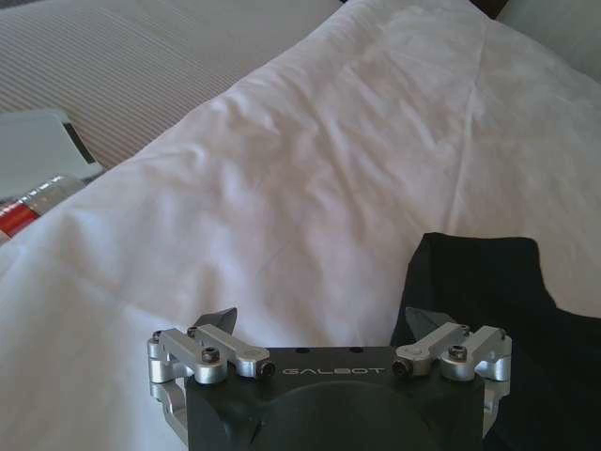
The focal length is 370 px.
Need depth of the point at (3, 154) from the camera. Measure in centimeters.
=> ~45.9 cm
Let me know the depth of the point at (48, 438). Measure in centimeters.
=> ~17.3 cm
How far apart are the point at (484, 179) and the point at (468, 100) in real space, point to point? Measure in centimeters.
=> ~22.7 cm
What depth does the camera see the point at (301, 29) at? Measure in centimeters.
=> ~99.7 cm
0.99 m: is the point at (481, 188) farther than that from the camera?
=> no
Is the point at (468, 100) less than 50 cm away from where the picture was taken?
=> no
